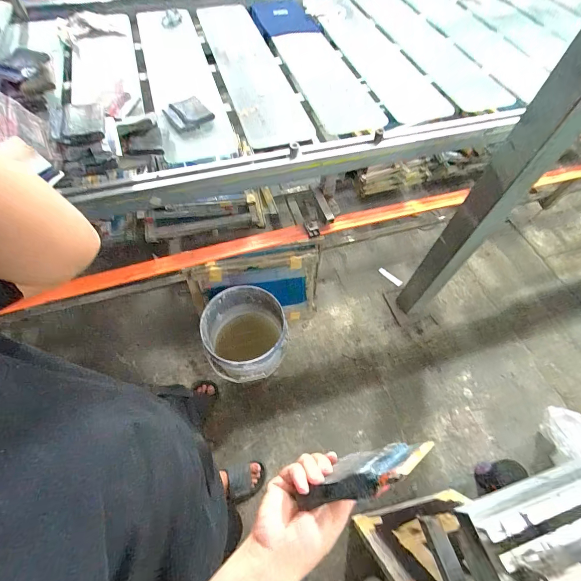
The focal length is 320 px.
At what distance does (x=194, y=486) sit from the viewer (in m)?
0.39

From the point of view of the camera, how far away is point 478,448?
1.24m

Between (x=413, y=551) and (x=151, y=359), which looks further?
(x=151, y=359)

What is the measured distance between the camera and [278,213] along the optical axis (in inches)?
58.19

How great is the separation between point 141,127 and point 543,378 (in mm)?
1782

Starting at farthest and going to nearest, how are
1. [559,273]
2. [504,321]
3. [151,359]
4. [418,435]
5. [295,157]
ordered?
1. [559,273]
2. [504,321]
3. [151,359]
4. [418,435]
5. [295,157]

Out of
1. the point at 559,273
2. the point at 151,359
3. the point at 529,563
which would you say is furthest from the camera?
the point at 559,273

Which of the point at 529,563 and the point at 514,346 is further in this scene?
the point at 514,346

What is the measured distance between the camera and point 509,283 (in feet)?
5.34

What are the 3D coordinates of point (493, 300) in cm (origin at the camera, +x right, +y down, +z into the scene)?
(101.3, 5.1, 157.4)

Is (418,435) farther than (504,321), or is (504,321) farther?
(504,321)

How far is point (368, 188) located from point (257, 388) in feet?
3.63

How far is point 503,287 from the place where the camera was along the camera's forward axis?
161.4cm

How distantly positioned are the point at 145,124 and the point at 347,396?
115.3cm

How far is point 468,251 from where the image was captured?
3.698ft

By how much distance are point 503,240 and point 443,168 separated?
53.1 centimetres

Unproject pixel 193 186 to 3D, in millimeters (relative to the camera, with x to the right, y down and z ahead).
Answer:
(-223, -238, 726)

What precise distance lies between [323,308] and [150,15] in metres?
1.44

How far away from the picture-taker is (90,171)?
0.73 m

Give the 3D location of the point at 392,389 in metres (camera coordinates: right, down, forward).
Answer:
(0.426, 0.416, 1.327)

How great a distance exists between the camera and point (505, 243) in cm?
175.3

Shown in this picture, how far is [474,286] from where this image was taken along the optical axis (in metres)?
1.62

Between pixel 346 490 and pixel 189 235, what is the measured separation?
123.2 centimetres
